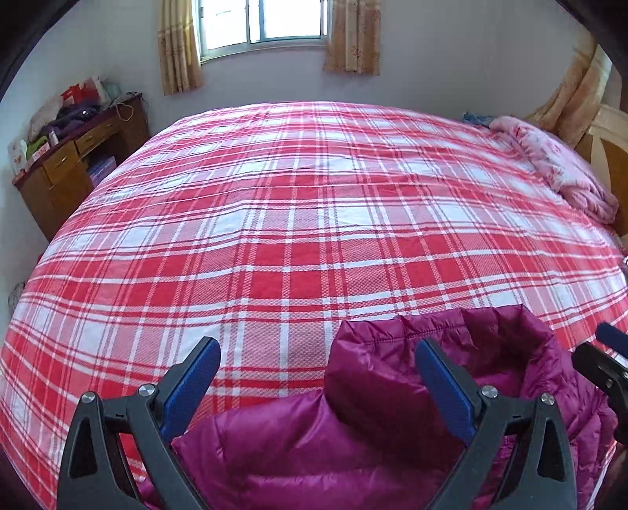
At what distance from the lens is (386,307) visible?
22.0cm

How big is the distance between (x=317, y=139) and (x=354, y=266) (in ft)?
1.262

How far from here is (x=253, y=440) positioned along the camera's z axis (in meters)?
0.119

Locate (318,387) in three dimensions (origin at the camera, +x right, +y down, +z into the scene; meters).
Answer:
(0.002, 0.091, 0.173)

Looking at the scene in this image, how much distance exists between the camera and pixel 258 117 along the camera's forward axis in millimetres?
654

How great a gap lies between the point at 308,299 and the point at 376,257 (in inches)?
3.55

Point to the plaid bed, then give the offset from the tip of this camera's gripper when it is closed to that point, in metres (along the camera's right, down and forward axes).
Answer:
(275, 220), offset (-0.052, -0.099, 0.170)

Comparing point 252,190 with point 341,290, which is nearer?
point 341,290

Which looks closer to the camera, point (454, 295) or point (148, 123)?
point (454, 295)

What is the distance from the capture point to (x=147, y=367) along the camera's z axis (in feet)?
0.579

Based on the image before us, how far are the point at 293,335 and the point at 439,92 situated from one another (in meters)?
1.910

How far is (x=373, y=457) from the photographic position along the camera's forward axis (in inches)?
4.75

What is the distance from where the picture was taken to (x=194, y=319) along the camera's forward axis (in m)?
0.210

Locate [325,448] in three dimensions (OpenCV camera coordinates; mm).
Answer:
(5, 112, 122)

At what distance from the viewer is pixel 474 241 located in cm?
27.9

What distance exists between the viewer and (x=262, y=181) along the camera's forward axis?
36.5cm

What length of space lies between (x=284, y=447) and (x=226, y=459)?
3.9cm

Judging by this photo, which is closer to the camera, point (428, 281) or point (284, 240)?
point (428, 281)
